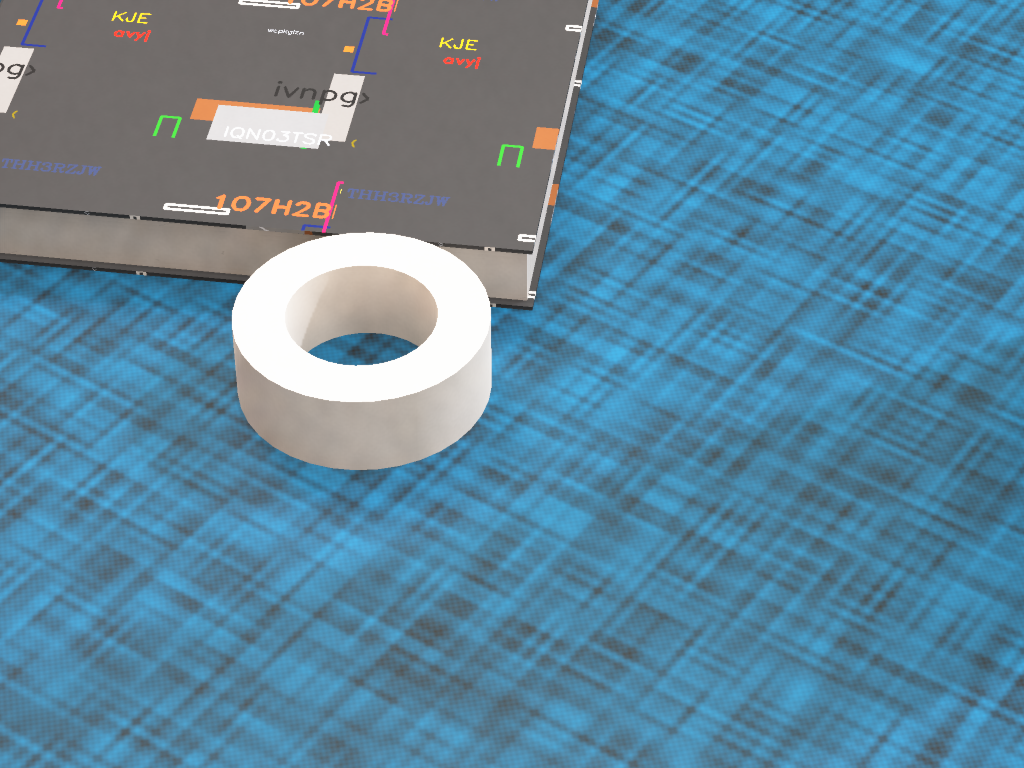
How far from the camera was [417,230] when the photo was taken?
0.660 m

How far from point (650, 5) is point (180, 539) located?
211mm

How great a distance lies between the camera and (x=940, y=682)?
1.918 feet

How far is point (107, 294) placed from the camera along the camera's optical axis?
671 millimetres

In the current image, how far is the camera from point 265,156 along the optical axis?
680 millimetres

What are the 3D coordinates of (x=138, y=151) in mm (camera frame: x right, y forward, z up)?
(-83, 681, 52)

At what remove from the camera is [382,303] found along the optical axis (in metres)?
0.655

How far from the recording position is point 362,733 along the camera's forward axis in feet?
1.889

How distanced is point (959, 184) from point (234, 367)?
0.173 meters

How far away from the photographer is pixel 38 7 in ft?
2.371

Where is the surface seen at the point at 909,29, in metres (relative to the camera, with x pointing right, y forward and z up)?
(0.097, 0.743, 0.086)

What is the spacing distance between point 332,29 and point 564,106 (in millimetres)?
62

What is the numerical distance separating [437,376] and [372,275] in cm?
3.8

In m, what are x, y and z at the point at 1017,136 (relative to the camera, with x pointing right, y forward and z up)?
(0.118, 0.711, 0.058)

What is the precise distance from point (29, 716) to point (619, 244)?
0.181m

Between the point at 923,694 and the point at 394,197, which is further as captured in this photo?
the point at 394,197

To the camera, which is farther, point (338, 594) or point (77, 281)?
point (77, 281)

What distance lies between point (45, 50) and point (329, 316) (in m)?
0.109

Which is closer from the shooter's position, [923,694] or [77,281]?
[923,694]

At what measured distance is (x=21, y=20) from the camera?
71.9 cm

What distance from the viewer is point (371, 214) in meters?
0.664
